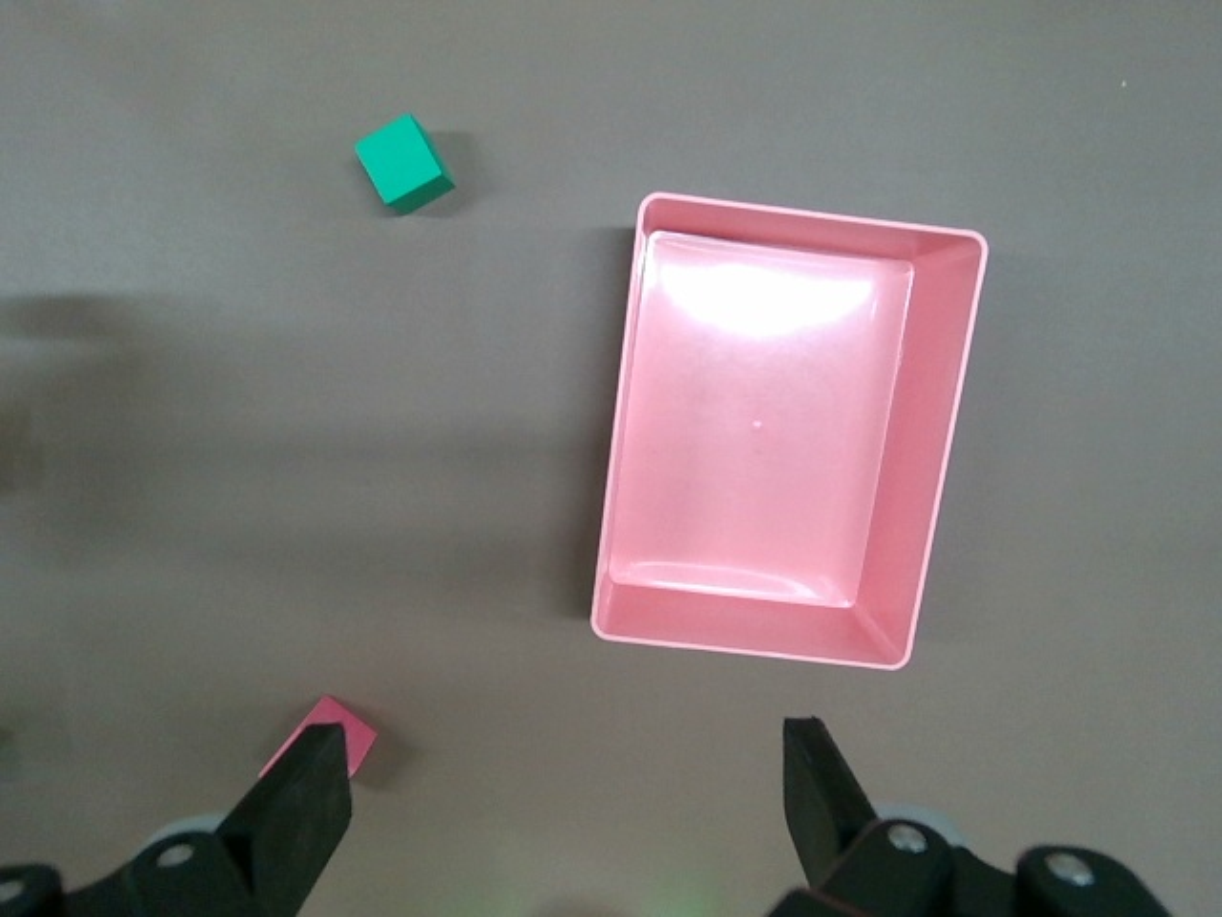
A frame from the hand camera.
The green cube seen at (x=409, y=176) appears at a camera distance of 55 centimetres.
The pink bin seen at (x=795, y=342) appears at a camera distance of 62 centimetres.
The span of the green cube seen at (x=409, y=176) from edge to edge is 5 centimetres.
